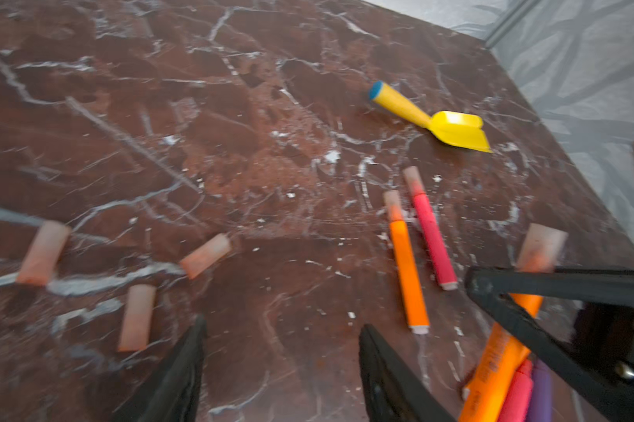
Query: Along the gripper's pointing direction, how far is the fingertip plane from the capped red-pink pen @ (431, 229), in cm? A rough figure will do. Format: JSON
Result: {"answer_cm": 18}
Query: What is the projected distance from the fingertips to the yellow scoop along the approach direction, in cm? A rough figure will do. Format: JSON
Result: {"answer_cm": 34}
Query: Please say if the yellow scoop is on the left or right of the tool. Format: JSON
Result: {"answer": "right"}
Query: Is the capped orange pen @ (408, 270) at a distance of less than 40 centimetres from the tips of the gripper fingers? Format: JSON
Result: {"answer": true}
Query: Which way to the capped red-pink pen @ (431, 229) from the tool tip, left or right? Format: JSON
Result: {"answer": "right"}
